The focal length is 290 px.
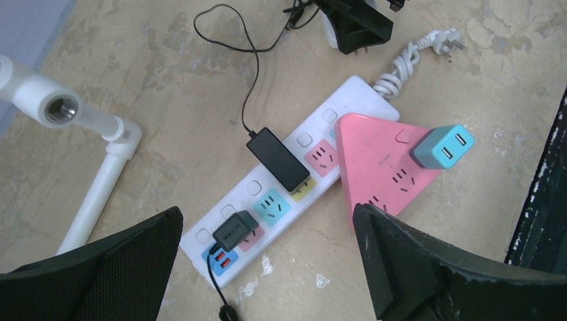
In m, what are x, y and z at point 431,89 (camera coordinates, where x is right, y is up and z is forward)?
(0.185, 0.095, 0.368)

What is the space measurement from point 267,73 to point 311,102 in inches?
2.99

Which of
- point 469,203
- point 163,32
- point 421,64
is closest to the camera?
point 469,203

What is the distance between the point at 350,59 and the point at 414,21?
0.10 meters

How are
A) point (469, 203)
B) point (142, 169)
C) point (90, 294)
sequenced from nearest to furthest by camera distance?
1. point (90, 294)
2. point (469, 203)
3. point (142, 169)

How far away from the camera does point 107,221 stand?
39.3cm

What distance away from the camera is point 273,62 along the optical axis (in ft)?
1.31

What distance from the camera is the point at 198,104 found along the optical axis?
1.327ft

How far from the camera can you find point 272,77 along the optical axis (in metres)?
0.40

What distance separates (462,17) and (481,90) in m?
0.10

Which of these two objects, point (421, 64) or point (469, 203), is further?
point (421, 64)

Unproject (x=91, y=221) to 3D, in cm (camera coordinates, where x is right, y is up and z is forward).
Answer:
(-26.2, -7.8, 38.0)

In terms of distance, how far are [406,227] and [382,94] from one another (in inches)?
10.93

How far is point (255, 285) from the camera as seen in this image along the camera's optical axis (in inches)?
14.04

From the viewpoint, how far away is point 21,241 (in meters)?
0.41

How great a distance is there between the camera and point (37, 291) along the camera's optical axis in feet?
0.21

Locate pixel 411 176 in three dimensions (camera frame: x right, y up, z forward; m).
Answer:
(0.132, -0.015, 0.307)

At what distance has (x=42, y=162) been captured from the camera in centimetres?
42.2

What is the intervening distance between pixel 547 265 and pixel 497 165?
0.12 meters

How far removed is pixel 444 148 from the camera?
0.26 m

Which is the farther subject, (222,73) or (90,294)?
(222,73)

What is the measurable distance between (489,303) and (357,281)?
309 millimetres

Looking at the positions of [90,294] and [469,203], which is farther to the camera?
[469,203]
